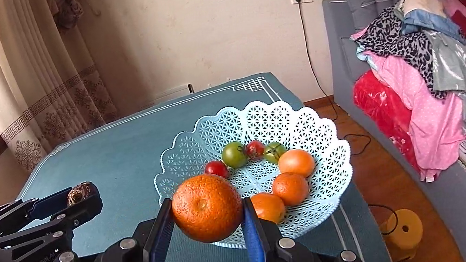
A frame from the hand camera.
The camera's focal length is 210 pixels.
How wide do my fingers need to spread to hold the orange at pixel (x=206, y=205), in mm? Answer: About 35 mm.
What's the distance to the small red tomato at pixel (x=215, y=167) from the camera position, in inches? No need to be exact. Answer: Close to 10 in.
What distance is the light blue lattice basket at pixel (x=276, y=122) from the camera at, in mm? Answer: I'd estimate 284 mm.
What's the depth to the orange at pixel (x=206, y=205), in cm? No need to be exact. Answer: Maybe 10 cm.
